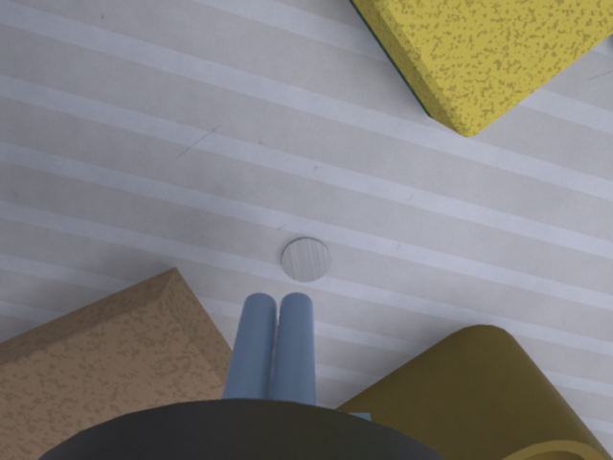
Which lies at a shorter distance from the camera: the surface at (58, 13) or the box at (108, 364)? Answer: surface at (58, 13)
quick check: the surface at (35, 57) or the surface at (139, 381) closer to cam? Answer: surface at (35, 57)
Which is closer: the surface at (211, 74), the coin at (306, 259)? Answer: surface at (211, 74)
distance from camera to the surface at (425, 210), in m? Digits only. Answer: 0.173
